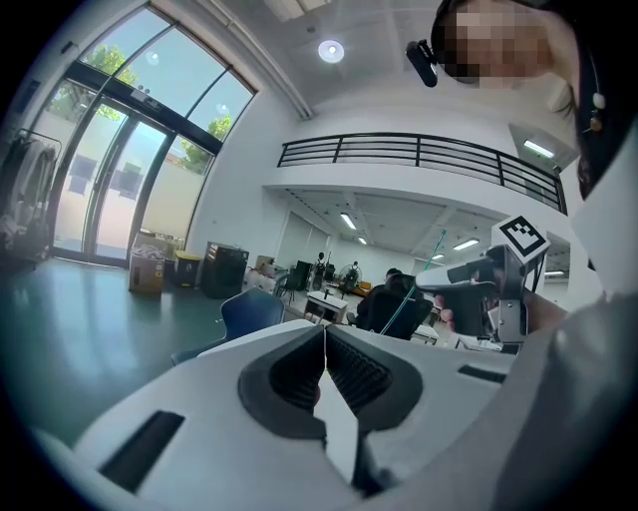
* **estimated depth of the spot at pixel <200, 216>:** 2.2 meters
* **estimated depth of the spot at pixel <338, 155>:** 2.6 meters
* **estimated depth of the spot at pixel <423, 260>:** 5.2 meters
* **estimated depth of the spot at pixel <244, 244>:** 3.1 meters
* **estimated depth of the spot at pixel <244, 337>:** 0.5 meters
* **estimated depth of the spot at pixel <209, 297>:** 2.0 meters
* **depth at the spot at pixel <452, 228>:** 2.8 meters
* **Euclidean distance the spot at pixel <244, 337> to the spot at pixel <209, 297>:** 2.2 meters
